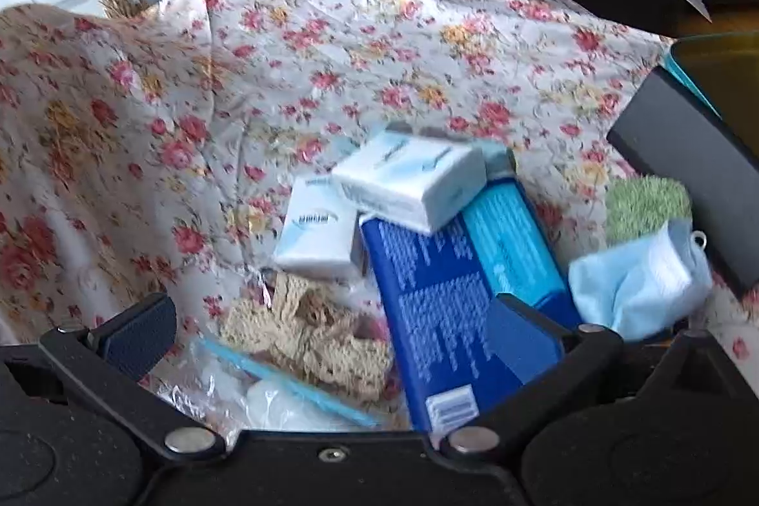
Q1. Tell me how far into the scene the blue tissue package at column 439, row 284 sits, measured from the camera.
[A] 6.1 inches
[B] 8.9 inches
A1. B

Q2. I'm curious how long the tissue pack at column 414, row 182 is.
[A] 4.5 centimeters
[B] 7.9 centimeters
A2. B

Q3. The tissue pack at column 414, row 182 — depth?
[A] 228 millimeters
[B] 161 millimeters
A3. A

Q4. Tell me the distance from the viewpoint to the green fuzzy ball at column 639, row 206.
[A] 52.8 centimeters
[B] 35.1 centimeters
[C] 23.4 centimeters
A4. C

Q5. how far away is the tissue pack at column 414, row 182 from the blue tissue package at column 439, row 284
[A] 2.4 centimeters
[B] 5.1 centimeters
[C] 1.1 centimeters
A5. B

